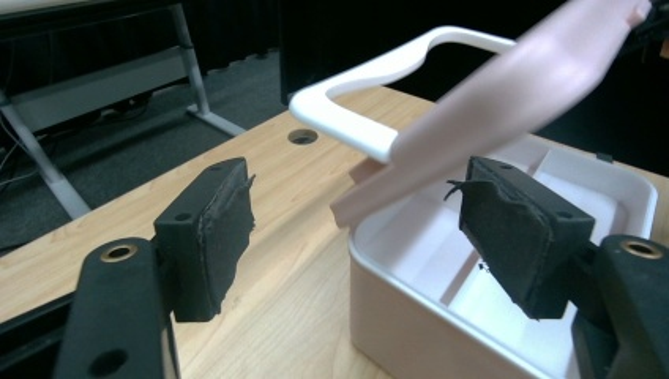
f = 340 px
Point (497, 303) sits 21.7 cm from the camera.
Between point (297, 221) and point (190, 340), the one closer to the camera is point (190, 340).
The distance separating point (475, 213) and point (30, 92) is roughly 171.8 cm.
From where the picture was taken, point (30, 92) is about 128.3 cm away.
